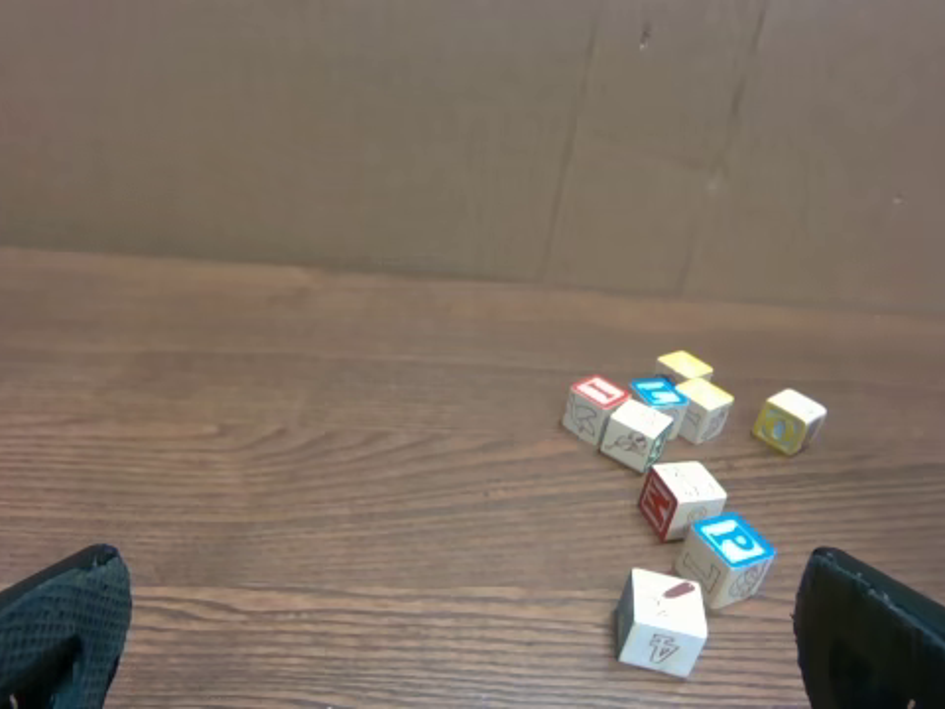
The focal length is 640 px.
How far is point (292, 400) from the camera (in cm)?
41.6
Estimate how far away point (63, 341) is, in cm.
44.4
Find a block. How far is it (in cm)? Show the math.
Pixel: (662, 631)
Edge pixels: (650, 669), (673, 577)
Size in pixels = √((673 − 650)² + (669 − 577)²) = 95 px
Real size ≈ 4.0 cm
Distance from the camera = focal length × real size / size in pixels = 640 × 4.0 / 95 = 26.9 cm
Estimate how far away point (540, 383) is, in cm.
47.3
